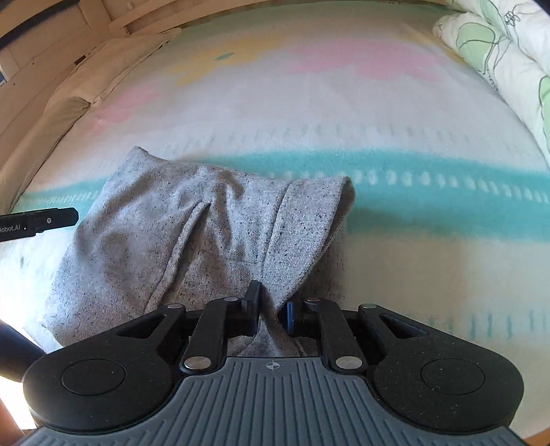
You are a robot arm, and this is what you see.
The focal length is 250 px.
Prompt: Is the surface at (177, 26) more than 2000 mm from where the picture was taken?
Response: no

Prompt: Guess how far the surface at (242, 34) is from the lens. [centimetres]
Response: around 73.2 cm

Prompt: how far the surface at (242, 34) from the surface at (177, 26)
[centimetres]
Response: around 67.0 cm

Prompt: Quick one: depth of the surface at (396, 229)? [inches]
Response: around 9.0 in

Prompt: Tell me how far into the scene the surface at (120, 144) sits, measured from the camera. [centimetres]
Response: around 47.1 cm

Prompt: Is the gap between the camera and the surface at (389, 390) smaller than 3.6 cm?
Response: no

